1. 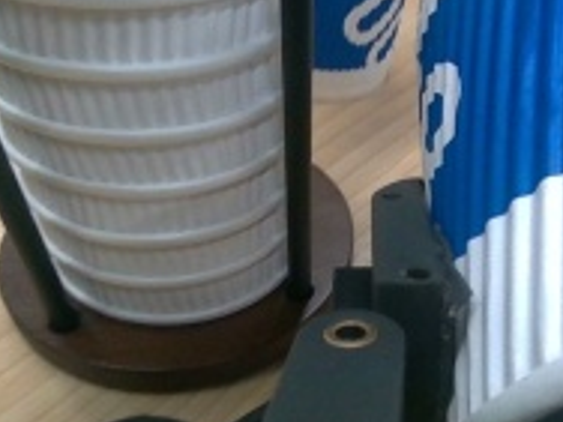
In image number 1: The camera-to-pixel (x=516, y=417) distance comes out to 6.7 centimeters.
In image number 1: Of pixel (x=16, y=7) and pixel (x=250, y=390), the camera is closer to pixel (x=16, y=7).
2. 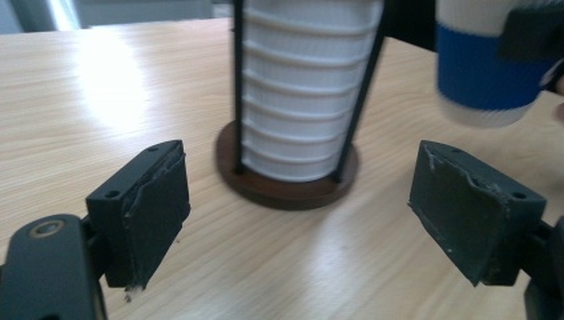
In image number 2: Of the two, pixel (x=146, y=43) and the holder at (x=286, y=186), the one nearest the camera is the holder at (x=286, y=186).
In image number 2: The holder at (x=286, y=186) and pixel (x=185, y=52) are 27.8 centimeters apart.
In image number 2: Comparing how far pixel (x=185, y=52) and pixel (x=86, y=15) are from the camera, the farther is pixel (x=86, y=15).
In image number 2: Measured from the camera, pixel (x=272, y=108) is 15.6 centimeters away.
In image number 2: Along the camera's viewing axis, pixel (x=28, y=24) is 180.5 centimeters out.
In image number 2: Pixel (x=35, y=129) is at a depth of 21.9 centimeters.
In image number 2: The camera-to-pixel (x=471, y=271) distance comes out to 7.6 centimeters.
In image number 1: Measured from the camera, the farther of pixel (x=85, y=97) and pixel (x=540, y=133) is pixel (x=85, y=97).
